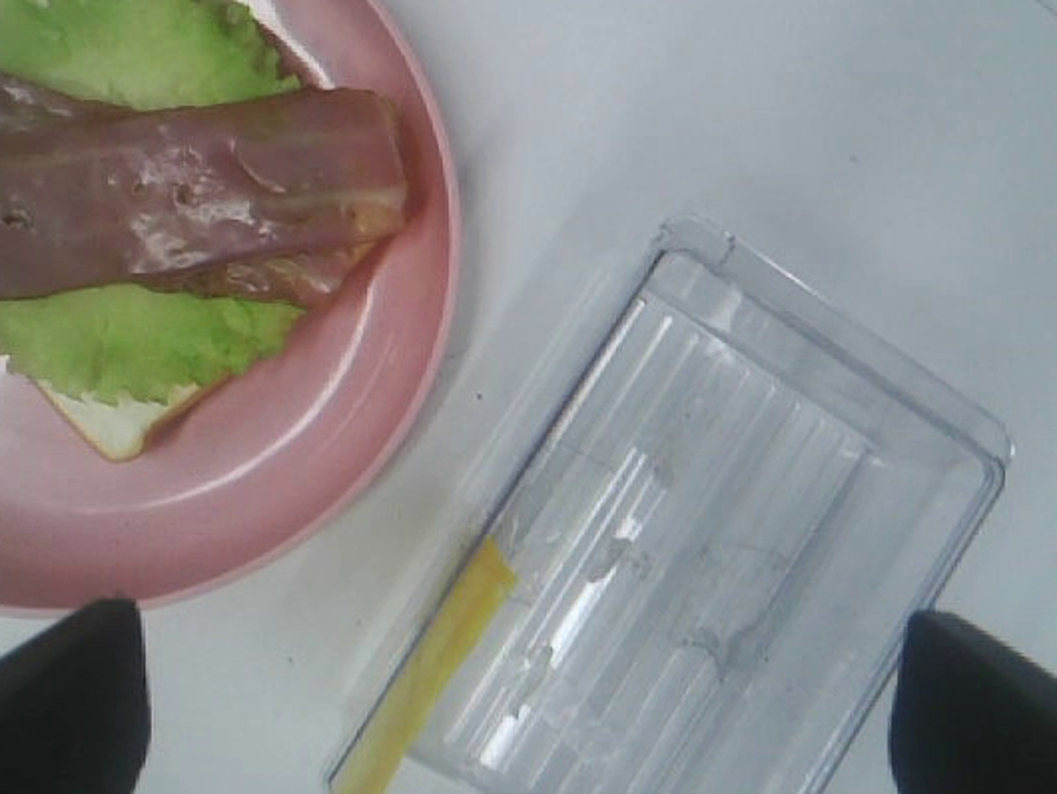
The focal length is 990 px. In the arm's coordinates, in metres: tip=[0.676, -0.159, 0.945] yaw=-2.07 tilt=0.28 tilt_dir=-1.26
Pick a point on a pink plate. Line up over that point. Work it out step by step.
Pink plate: pixel (14, 519)
Where the gripper would land: (402, 431)
Error right in the picture ≈ -0.109 m
Error up in the picture ≈ -0.026 m
Picture right, in the arm's axes = (cos(yaw), sin(yaw)) = (cos(-2.07), sin(-2.07)) = (-0.479, -0.878)
Picture up, in the arm's axes = (-sin(yaw), cos(yaw)) = (0.878, -0.479)
Move = error right × picture right + error up × picture up = -0.109 × (-0.479, -0.878) + (-0.026) × (0.878, -0.479) = (0.029, 0.108) m
New position = tip + move = (0.676, -0.159) + (0.029, 0.108) = (0.705, -0.051) m
Distance to move = √(0.029² + 0.108²) = 0.112 m
Already lined up (within 0.02 m)? 0.112 ≥ 0.02, so no
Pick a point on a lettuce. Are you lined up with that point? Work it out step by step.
Lettuce: pixel (138, 40)
Where the gripper would land: (402, 431)
Error right in the picture ≈ -0.067 m
Error up in the picture ≈ 0.105 m
Picture right, in the arm's axes = (cos(yaw), sin(yaw)) = (cos(-2.07), sin(-2.07)) = (-0.479, -0.878)
Picture up, in the arm's axes = (-sin(yaw), cos(yaw)) = (0.878, -0.479)
Move = error right × picture right + error up × picture up = -0.067 × (-0.479, -0.878) + 0.105 × (0.878, -0.479) = (0.124, 0.009) m
New position = tip + move = (0.676, -0.159) + (0.124, 0.009) = (0.800, -0.150) m
Distance to move = √(0.124² + 0.009²) = 0.124 m
Lined up (within 0.02 m)? 0.124 ≥ 0.02, so no
